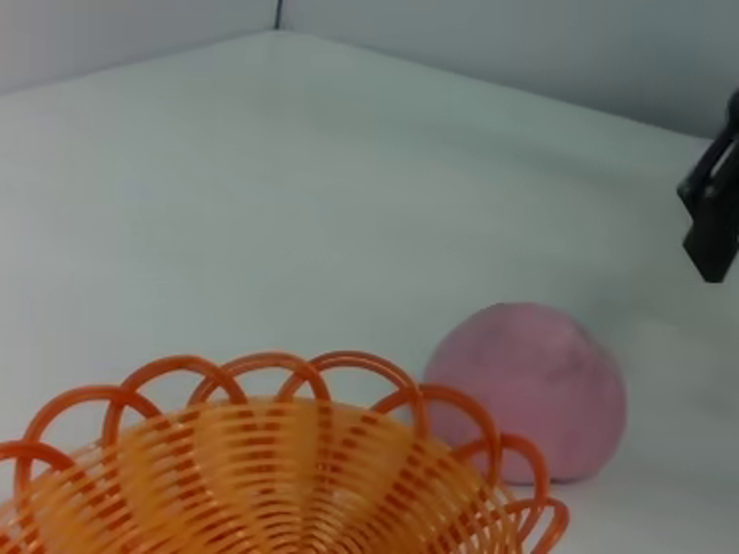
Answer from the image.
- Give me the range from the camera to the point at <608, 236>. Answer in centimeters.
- 58.4 cm
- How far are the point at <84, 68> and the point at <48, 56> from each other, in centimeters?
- 3.4 cm
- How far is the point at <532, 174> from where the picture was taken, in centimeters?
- 65.4 cm
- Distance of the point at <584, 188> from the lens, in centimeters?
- 64.7 cm
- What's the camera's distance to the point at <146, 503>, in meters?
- 0.299 m
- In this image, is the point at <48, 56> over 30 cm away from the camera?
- yes
